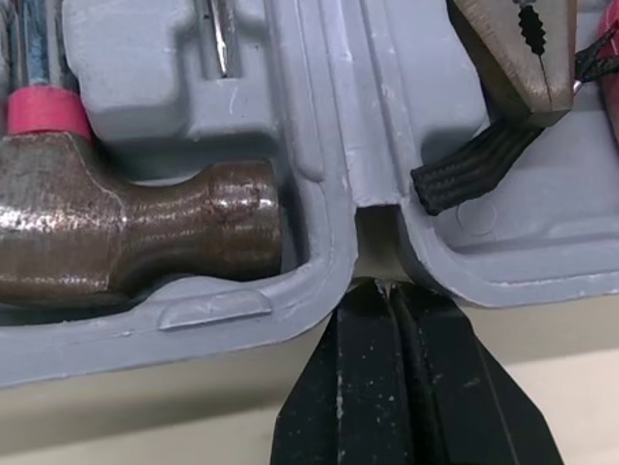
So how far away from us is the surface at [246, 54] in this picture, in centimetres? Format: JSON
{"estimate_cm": 9.8}
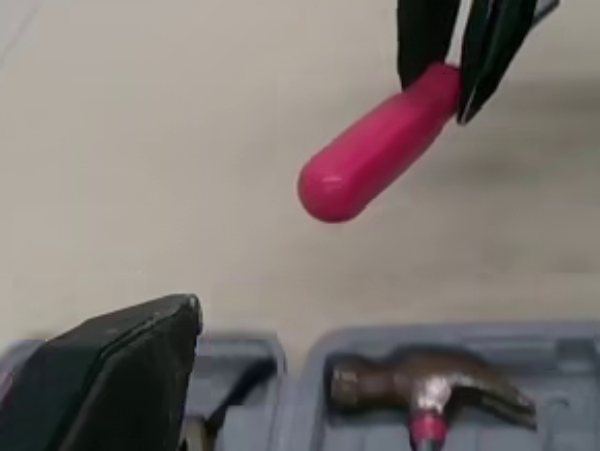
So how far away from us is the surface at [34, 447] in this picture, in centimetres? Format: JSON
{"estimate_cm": 6.7}
